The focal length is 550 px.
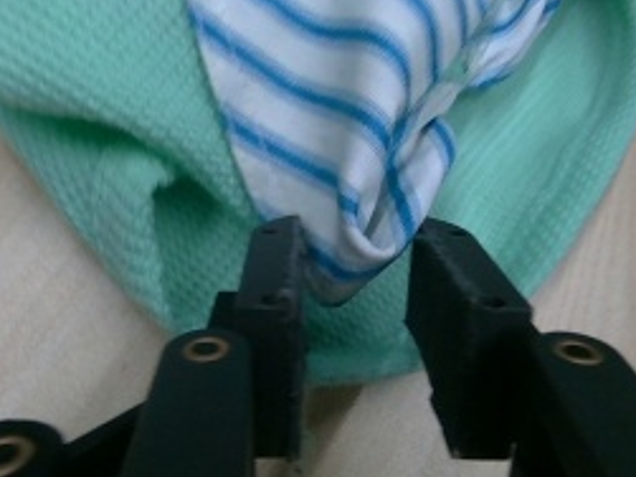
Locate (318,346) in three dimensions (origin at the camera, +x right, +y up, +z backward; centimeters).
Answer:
(0.0, -2.0, -10.2)

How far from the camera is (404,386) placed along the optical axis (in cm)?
11.7

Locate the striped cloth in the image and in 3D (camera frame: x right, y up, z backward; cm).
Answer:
(330, 62), at (0.2, 3.1, -9.7)

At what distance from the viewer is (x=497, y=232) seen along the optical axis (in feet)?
0.46

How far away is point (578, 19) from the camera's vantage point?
0.566 ft

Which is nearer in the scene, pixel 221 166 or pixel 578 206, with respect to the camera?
pixel 221 166

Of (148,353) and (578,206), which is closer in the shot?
(148,353)

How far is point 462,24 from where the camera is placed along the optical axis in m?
0.12

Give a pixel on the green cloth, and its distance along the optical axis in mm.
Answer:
(89, 115), 91 mm

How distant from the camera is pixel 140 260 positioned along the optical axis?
9.1cm

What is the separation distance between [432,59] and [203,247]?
6.3cm

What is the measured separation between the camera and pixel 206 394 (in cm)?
6.2

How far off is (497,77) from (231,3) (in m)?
0.07

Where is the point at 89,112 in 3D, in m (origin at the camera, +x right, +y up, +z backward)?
(-0.038, 0.021, -0.090)

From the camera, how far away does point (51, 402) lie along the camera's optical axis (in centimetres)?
10.8

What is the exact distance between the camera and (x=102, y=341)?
113 mm

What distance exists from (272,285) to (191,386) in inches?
0.75

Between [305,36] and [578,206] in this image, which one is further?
[578,206]

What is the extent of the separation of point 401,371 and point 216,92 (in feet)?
0.21
